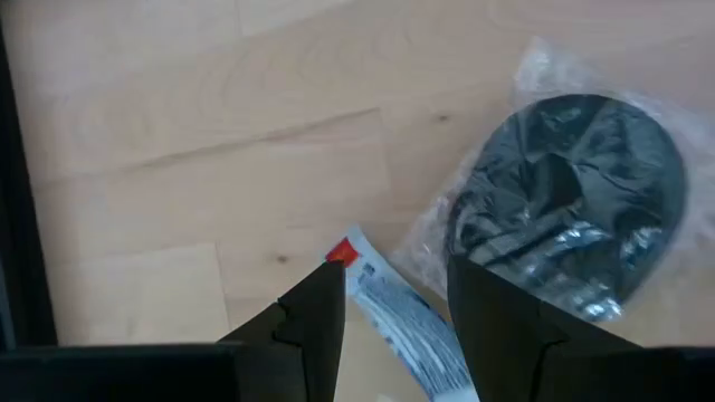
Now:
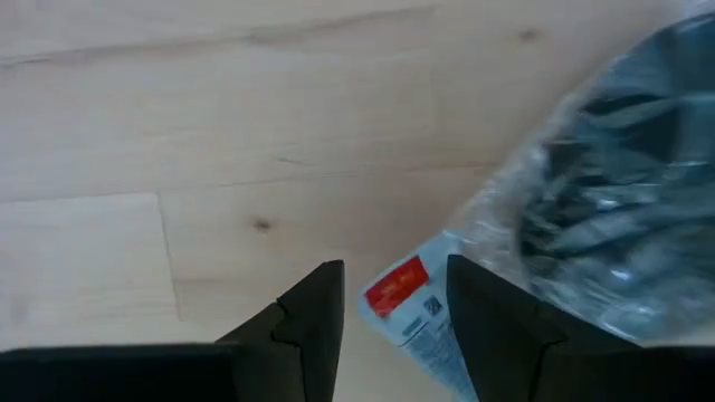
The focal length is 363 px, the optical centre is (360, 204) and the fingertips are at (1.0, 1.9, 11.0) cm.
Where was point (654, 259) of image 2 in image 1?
[533, 265]
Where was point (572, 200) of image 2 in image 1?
[473, 228]
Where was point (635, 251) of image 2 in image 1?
[520, 261]
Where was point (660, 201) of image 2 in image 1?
[530, 226]
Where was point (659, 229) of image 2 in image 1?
[533, 245]
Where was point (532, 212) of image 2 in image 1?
[449, 240]
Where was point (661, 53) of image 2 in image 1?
[512, 130]
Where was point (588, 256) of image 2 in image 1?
[492, 264]
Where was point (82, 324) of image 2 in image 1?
[169, 333]
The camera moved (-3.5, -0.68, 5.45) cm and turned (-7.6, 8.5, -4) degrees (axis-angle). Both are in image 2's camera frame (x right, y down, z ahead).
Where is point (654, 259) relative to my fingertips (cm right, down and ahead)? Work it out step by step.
In image 1: (533, 265)
Lens distortion: small
With the camera's turn undone = (533, 265) rotated by (7.6, -8.5, 4) degrees = (466, 224)
Parallax in x = 466 - 654 = -188 px
Pixels from centre = 466 - 360 = 106 px
Depth = (focal length × move right - pixels from centre × move ahead) / parallax = (363 × (-3.5) - 106 × 5.45) / (-188) = (-1270.5 - 577.7) / (-188) = -1848.2 / (-188) = 9.8 cm
Right of the camera = (x - centre x) × depth / focal length = (654 - 360) × 9.8 / 363 = 7.9 cm
Down from the camera = (y - centre y) × depth / focal length = (259 - 204) × 9.8 / 363 = 1.5 cm
From the fingertips = (right, down, depth) - fingertips = (7.9, 1.5, 9.8) - (1.0, 1.9, 11.0) = (6.9, -0.4, -1.2) cm
Between the fingers? no
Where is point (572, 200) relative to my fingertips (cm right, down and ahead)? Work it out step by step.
In image 1: (473, 228)
Lens distortion: small
With the camera's turn undone = (473, 228) rotated by (7.6, -8.5, 4) degrees = (416, 185)
Parallax in x = 416 - 572 = -156 px
Pixels from centre = 416 - 360 = 56 px
Depth = (focal length × move right - pixels from centre × move ahead) / parallax = (363 × (-3.5) - 56 × 5.45) / (-156) = (-1270.5 - 305.2) / (-156) = -1575.7 / (-156) = 10.1 cm
Right of the camera = (x - centre x) × depth / focal length = (572 - 360) × 10.1 / 363 = 5.9 cm
Down from the camera = (y - centre y) × depth / focal length = (200 - 204) × 10.1 / 363 = -0.1 cm
From the fingertips = (right, down, depth) - fingertips = (5.9, -0.1, 10.1) - (1.0, 1.9, 11.0) = (4.9, -2.0, -0.9) cm
Between the fingers? no
